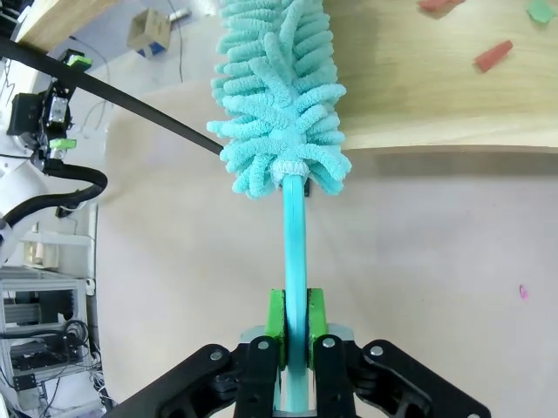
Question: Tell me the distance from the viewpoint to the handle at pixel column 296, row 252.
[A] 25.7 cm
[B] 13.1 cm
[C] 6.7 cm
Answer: B

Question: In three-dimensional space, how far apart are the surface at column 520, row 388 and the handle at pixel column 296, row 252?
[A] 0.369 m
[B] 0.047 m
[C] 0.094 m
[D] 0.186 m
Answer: A

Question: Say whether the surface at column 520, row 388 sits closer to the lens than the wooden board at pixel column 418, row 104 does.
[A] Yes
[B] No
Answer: B

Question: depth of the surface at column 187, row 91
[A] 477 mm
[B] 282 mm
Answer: A

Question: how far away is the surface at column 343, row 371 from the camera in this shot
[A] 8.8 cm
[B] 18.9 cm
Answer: A

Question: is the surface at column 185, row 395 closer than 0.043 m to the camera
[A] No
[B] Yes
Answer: A

